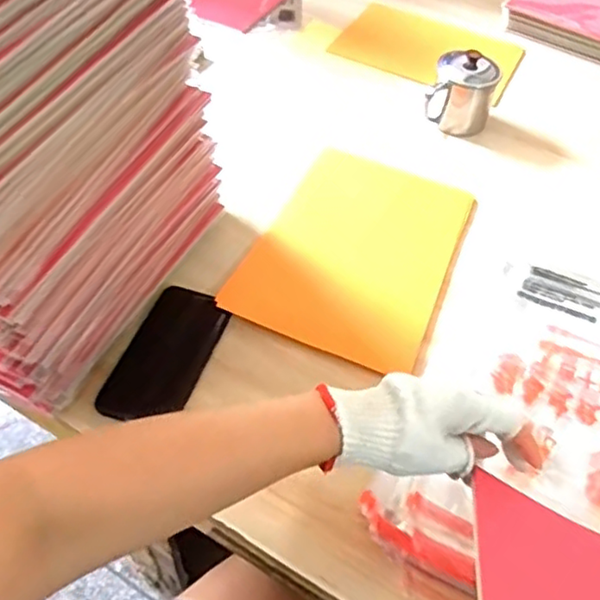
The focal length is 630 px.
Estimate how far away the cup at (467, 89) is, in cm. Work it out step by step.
Endpoints: (475, 50), (447, 135)
Real size: about 12.9 cm
Size in pixels = sqrt((475 - 447)^2 + (135 - 50)^2) = 89 px
Distance = focal length * real size / size in pixels = 630 * 12.9 / 89 = 91.3 cm
